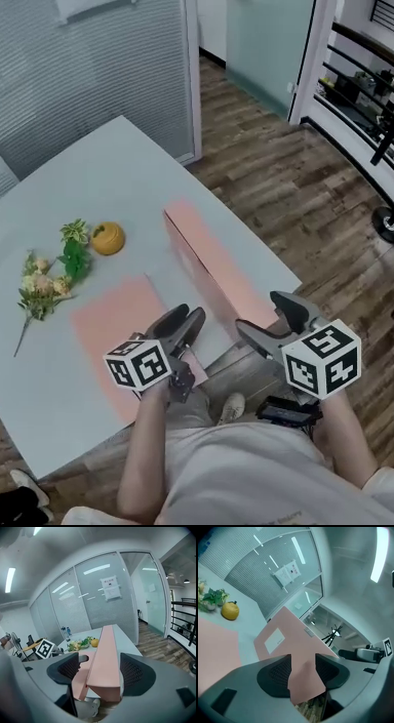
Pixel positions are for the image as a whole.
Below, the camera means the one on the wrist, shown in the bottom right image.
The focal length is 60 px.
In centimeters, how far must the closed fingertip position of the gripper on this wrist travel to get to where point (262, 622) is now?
52.2

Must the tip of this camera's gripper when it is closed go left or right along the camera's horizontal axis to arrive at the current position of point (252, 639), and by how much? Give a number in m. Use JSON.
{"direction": "left", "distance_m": 0.253}

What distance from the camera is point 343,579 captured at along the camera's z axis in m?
1.410

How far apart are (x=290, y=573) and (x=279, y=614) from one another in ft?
3.818

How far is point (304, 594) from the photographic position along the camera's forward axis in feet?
7.711

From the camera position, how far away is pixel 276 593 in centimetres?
106.9

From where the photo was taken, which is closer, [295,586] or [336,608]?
[295,586]

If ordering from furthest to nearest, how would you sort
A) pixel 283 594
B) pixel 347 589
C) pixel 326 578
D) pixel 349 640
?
pixel 349 640 > pixel 347 589 > pixel 326 578 > pixel 283 594

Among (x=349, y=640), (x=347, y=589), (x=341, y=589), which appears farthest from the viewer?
(x=349, y=640)

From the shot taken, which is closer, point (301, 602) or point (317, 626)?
point (301, 602)

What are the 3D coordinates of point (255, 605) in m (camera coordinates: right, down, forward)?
(-0.518, -0.249, 0.652)

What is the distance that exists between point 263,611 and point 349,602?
2852 millimetres

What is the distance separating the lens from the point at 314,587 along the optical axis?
2024 millimetres

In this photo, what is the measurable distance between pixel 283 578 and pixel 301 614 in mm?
1357

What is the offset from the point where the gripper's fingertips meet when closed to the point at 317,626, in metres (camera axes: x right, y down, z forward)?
(1.917, 0.099, 4.845)

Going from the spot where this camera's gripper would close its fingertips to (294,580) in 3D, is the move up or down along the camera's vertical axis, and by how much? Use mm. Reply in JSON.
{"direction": "up", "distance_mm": 1005}

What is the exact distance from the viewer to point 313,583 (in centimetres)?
176.4

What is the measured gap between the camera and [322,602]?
2.081 m

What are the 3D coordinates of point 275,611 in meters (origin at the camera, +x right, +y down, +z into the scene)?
(-0.471, -0.307, 1.316)

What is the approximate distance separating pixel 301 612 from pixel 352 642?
174.49 inches

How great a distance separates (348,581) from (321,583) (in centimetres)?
113.9

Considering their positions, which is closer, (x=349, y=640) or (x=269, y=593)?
(x=269, y=593)

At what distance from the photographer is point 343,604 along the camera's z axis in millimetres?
1690

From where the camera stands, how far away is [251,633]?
29.2 centimetres

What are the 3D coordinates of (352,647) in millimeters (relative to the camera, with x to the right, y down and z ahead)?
(4670, 1877, 3376)

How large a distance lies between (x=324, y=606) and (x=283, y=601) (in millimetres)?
1609

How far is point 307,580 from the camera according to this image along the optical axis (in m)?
1.192
